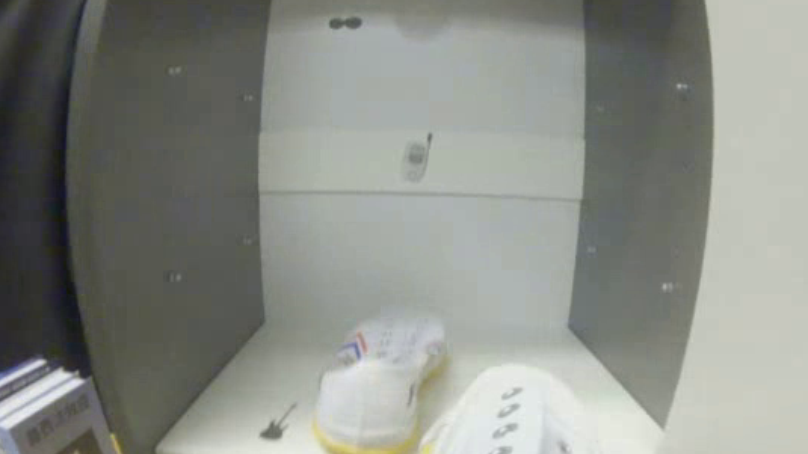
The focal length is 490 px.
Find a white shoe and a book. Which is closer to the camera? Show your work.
White shoe: at (364, 412), depth ~ 26.8 cm
Book: at (56, 445), depth ~ 42.6 cm
Depths: 26.8 < 42.6
Closer to the camera: white shoe
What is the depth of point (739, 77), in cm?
20.2
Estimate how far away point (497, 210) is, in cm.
50.4
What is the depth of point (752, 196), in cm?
20.9
